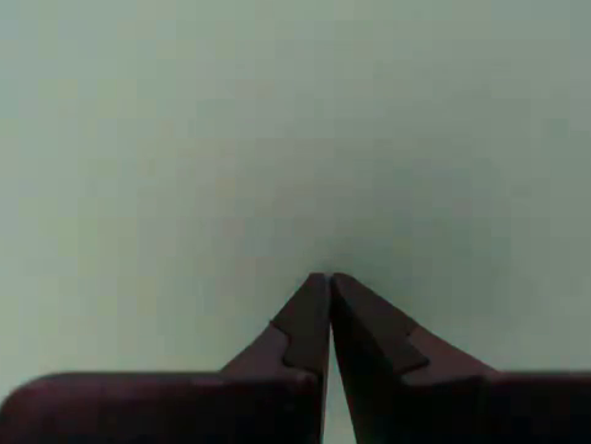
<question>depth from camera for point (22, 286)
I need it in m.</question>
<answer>0.132m</answer>
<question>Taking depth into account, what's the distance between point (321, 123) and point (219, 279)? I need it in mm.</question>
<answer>58mm</answer>
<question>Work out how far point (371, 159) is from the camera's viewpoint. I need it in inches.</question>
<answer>4.7in</answer>
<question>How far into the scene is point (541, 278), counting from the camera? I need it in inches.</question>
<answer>4.6in</answer>
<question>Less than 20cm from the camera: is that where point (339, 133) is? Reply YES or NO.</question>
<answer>YES</answer>
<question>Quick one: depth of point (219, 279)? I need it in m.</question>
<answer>0.127m</answer>
